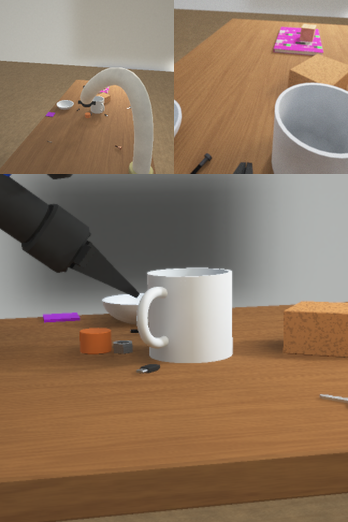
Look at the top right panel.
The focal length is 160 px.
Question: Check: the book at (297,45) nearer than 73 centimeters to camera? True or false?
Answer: True.

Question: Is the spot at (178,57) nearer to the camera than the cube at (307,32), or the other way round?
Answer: The cube at (307,32), I think.

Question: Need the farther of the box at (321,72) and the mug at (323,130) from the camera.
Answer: My answer is the box.

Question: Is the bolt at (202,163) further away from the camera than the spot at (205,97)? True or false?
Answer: False.

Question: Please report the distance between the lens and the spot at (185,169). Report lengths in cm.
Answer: The depth is 18.5 centimeters.

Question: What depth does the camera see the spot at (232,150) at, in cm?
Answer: The camera is 20.3 centimeters from the spot at (232,150).

